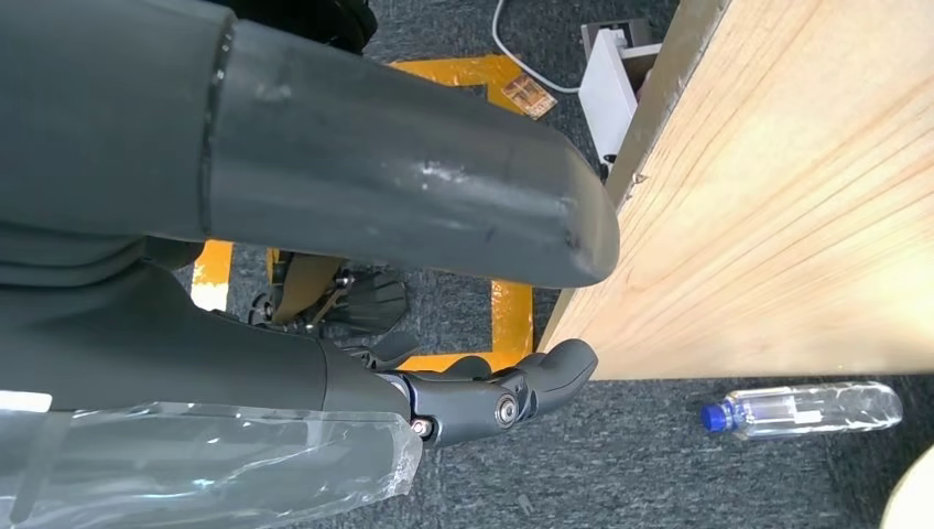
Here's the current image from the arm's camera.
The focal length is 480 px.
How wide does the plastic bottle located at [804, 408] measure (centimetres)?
Around 5.7 cm across.
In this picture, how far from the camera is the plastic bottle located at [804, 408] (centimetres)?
Maybe 55.3 cm.
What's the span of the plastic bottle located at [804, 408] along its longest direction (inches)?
About 8.8 in.
